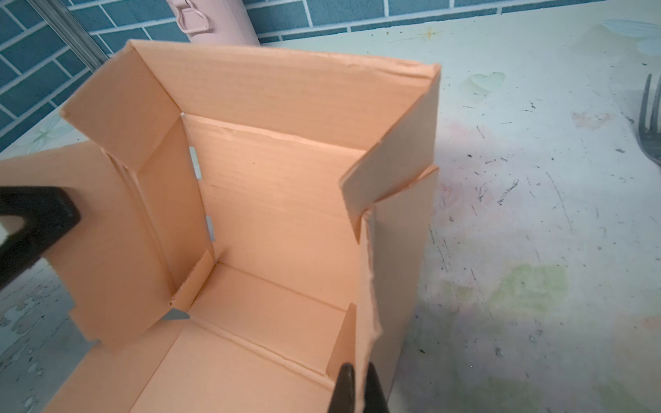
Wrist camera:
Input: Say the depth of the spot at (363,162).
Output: 73 millimetres or so.
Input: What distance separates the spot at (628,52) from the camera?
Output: I'd estimate 259 millimetres.
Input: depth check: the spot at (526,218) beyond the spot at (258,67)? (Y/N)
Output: Y
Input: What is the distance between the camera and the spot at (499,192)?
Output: The camera is 201 millimetres from the spot at (499,192).
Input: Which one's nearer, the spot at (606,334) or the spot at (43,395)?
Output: It looks like the spot at (606,334) is nearer.
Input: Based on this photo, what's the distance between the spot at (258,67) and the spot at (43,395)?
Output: The distance is about 266 millimetres.
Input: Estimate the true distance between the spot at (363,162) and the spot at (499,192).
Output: 178 millimetres
